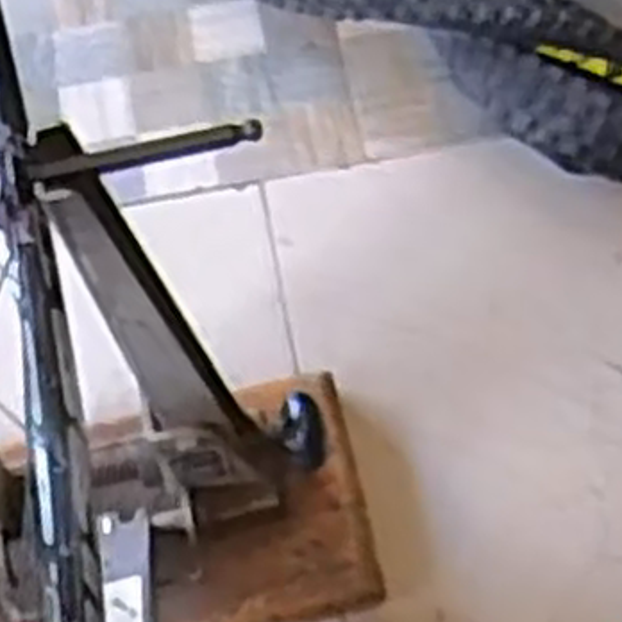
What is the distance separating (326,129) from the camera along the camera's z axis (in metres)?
1.167

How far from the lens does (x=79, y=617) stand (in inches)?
29.38

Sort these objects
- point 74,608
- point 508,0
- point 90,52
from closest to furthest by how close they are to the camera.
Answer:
1. point 74,608
2. point 508,0
3. point 90,52

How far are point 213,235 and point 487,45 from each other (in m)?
0.290

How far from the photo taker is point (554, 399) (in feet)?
3.611

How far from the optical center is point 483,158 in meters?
1.168

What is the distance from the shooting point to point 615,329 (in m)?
1.131

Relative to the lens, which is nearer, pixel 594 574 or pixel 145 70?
pixel 594 574

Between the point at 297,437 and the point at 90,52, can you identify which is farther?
the point at 90,52

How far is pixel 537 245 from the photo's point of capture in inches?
45.25

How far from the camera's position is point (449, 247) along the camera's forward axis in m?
1.157

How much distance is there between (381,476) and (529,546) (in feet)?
0.421

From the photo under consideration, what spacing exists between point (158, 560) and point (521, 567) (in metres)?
0.272

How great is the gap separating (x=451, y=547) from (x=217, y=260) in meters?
0.326

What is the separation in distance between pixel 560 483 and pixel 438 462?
109mm

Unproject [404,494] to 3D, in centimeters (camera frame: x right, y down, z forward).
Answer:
(7.3, 14.1, 104.7)

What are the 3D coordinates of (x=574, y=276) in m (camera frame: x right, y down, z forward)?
(0.226, -0.030, 1.142)

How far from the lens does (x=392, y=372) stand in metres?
1.065

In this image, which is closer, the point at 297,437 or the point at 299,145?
the point at 297,437

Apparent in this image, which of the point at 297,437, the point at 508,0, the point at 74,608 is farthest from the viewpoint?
the point at 508,0

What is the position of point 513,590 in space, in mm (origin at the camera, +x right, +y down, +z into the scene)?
(150, 205, 1005)

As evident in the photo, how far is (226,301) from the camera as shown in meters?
1.174

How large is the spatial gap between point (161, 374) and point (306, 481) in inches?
9.53
